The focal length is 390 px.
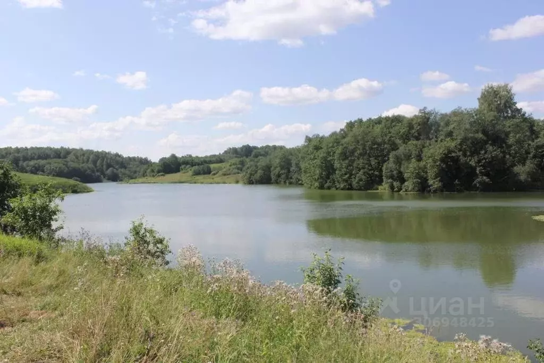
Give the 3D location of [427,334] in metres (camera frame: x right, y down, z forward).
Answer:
(3.10, 3.03, 7.85)

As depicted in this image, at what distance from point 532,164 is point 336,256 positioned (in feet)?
161

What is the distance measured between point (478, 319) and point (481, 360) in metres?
4.63

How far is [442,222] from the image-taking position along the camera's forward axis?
1011 inches

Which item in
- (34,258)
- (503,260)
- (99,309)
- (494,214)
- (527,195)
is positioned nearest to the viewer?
(99,309)

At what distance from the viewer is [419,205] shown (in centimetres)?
3731

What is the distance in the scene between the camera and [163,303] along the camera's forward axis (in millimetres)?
4359

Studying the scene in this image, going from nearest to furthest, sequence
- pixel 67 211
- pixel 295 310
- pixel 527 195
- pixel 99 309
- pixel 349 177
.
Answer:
pixel 99 309, pixel 295 310, pixel 67 211, pixel 527 195, pixel 349 177

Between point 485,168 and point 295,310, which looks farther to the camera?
point 485,168

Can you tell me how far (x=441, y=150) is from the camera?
54.4 m

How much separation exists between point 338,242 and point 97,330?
16761 mm

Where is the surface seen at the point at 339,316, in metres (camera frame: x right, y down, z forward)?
(0.87, 1.73, 5.07)

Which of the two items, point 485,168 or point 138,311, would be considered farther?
point 485,168

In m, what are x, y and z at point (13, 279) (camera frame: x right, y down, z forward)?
(-3.80, 1.43, 5.79)

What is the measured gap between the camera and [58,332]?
3.52m

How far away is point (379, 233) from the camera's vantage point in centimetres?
2197

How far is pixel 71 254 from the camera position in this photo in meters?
8.09

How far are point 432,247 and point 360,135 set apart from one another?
50.7m

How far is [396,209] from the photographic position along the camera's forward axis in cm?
3384

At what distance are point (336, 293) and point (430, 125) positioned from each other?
201 feet

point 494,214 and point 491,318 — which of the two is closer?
point 491,318

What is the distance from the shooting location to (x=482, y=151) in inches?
2152

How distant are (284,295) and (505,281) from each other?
407 inches
